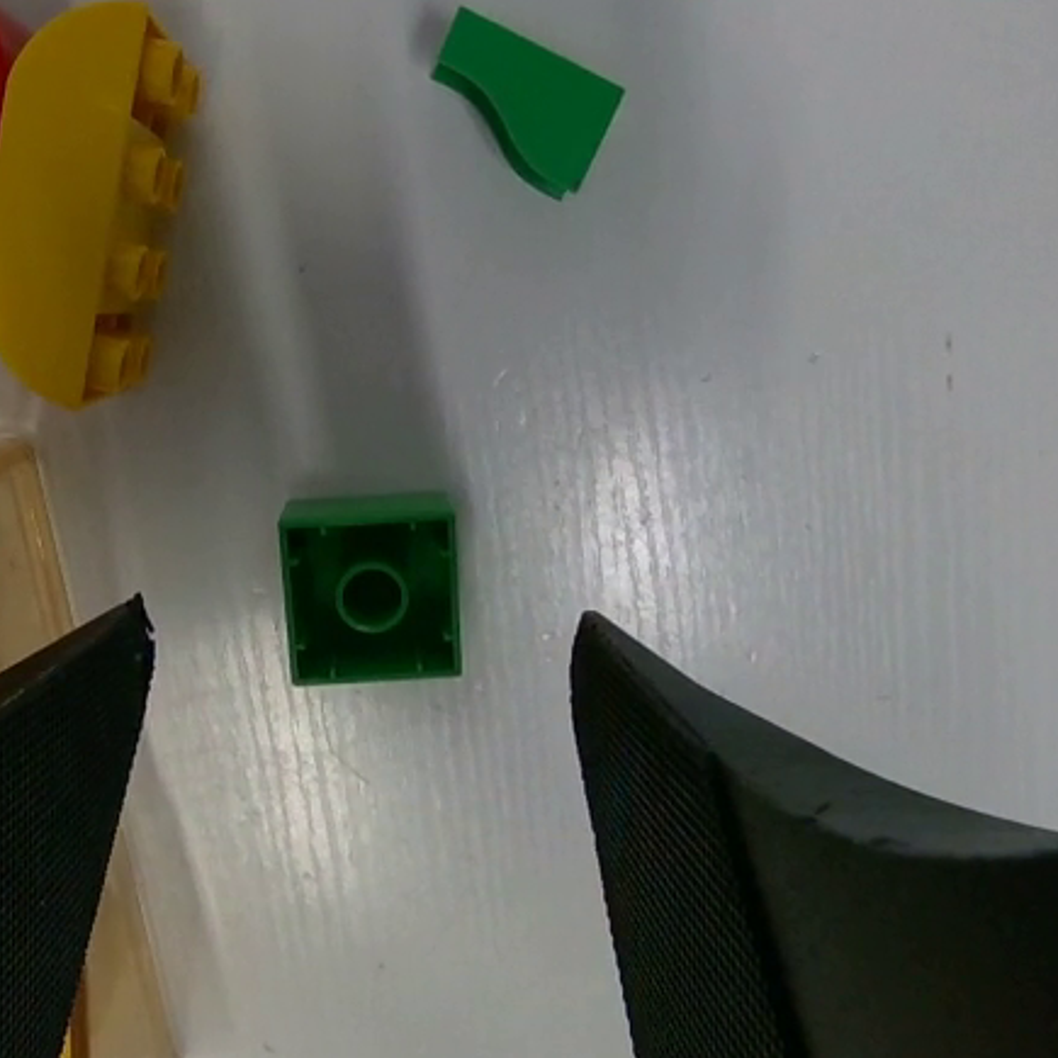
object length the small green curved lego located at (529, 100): 1.3 inches
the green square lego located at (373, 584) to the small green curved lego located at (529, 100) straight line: 3.5 inches
